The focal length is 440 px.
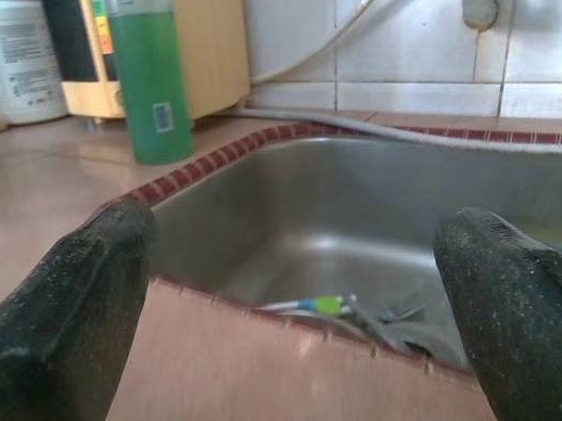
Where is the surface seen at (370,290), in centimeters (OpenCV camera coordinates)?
(9.6, 8.6, 48.2)

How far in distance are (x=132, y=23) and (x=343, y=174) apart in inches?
10.70

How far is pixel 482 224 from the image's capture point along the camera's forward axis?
0.09 m

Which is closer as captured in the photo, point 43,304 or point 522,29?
point 43,304

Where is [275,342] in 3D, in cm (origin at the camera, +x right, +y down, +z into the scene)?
(-0.3, 5.3, 17.9)

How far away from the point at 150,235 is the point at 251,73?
1.824 feet

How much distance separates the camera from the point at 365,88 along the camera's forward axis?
1.807 ft

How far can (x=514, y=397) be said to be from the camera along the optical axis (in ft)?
0.24

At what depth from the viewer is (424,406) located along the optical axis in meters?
0.15

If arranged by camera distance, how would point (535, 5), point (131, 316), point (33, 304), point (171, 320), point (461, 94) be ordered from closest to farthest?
point (33, 304), point (131, 316), point (171, 320), point (535, 5), point (461, 94)

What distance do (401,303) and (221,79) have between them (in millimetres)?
325

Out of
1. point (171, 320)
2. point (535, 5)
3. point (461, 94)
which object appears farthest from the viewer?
point (461, 94)

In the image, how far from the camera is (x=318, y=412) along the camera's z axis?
14.7 cm

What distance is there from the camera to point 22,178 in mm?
405

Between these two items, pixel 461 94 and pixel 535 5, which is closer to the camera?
pixel 535 5

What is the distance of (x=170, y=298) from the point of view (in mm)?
210

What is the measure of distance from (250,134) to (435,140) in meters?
0.20

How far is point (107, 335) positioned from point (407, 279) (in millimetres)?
452

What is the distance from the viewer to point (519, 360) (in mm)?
73

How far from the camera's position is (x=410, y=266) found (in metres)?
0.50

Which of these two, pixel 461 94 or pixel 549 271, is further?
pixel 461 94

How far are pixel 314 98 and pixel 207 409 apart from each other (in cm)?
49.4

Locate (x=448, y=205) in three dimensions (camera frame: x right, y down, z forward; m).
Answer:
(0.174, -0.006, 0.465)
